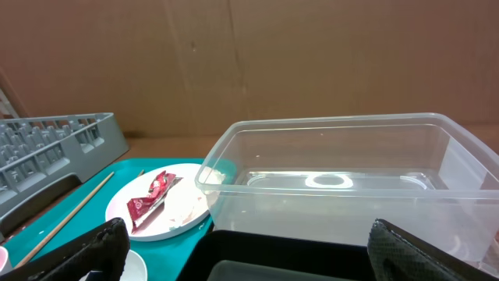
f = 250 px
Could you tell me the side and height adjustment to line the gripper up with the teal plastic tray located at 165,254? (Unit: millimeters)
107 to the left; 200 down
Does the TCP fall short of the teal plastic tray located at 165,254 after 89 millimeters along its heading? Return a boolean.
True
